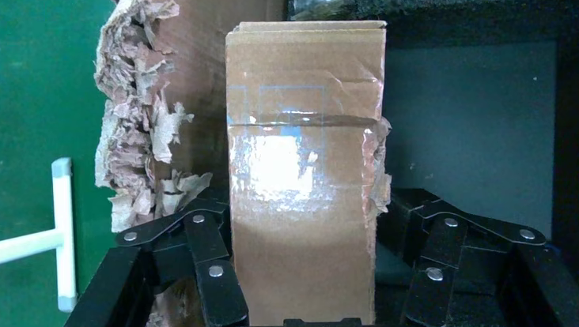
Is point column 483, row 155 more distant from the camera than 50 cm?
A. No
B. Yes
A
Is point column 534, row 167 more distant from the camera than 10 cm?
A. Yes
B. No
A
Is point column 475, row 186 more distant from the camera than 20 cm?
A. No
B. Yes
B
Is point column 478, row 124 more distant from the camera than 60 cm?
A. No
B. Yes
A
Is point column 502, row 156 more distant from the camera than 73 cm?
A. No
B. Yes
A
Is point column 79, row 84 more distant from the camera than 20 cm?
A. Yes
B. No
A
